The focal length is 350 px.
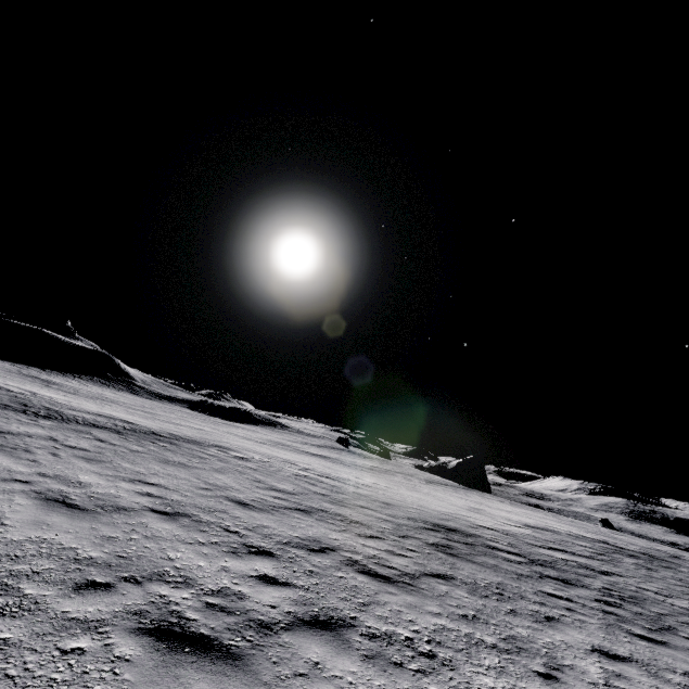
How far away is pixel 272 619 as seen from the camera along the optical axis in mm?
4240

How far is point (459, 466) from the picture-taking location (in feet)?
199

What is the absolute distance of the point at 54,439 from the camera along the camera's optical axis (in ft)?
34.5

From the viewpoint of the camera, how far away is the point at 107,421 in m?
17.5

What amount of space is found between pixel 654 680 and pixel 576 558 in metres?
11.3

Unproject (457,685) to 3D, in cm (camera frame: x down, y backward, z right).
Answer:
(386, -388, 127)

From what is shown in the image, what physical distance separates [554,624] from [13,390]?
87.4ft

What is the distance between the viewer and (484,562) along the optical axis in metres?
9.75

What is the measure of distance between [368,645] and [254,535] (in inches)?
137

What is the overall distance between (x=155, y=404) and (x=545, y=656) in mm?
48717

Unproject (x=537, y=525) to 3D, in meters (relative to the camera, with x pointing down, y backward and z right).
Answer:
(12.34, -23.30, 13.02)

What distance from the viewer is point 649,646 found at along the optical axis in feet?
22.1

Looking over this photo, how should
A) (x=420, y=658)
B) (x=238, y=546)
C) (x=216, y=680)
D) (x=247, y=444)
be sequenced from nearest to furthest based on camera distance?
1. (x=216, y=680)
2. (x=420, y=658)
3. (x=238, y=546)
4. (x=247, y=444)

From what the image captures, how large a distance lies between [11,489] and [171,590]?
406 centimetres

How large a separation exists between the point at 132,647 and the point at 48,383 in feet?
123

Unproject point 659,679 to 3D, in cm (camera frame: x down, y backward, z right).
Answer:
(528, -540, 493)

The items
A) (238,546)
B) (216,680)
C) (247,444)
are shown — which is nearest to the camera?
(216,680)

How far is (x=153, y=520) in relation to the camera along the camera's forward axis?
636 cm

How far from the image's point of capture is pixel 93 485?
737cm

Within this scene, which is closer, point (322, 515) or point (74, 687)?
point (74, 687)

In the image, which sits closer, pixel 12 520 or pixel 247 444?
pixel 12 520

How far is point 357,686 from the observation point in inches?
136

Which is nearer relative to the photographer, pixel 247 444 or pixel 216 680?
pixel 216 680
